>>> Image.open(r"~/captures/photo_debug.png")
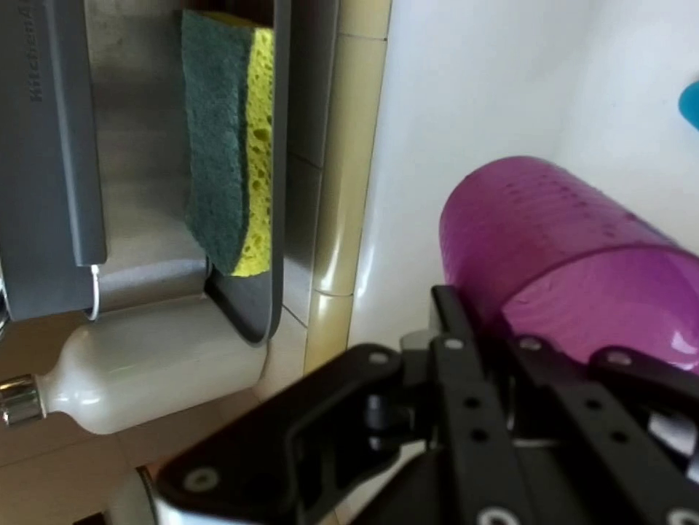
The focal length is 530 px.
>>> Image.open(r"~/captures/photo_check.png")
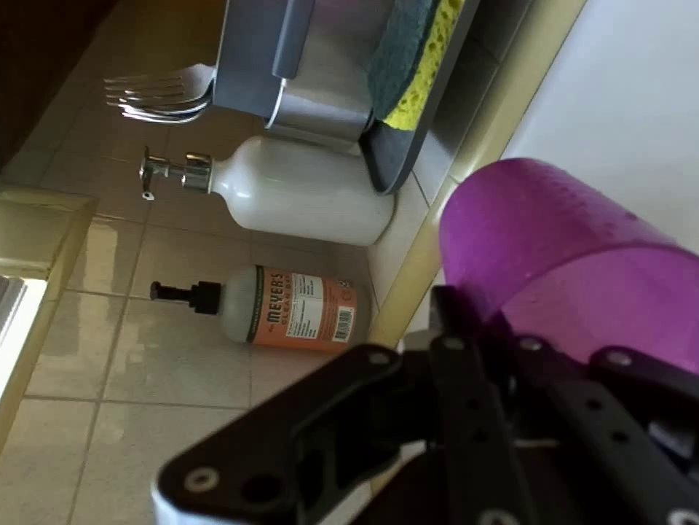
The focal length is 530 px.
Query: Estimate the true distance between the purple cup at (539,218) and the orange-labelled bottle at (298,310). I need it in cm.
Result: 33 centimetres.
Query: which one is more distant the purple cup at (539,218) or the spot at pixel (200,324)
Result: The spot at pixel (200,324).
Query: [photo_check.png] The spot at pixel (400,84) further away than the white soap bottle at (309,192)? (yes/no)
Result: No.
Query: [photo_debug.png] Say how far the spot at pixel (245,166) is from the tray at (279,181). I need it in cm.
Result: 2 centimetres.
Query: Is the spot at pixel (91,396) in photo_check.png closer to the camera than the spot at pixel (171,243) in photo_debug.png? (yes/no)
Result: No.
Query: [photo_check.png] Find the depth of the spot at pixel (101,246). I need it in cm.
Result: 52 centimetres.
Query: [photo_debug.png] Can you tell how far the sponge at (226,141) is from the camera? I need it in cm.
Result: 25 centimetres.
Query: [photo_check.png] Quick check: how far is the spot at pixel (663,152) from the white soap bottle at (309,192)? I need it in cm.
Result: 26 centimetres.
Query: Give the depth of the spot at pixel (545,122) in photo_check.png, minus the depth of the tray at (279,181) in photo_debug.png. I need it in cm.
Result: 8 centimetres.
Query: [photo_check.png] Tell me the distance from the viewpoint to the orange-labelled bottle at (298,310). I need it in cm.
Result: 46 centimetres.
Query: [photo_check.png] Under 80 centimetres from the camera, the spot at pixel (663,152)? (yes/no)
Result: Yes.
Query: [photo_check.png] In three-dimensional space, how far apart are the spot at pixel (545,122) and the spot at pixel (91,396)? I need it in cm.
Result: 38 centimetres.
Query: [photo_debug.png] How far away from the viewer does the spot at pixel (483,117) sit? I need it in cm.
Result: 33 centimetres.
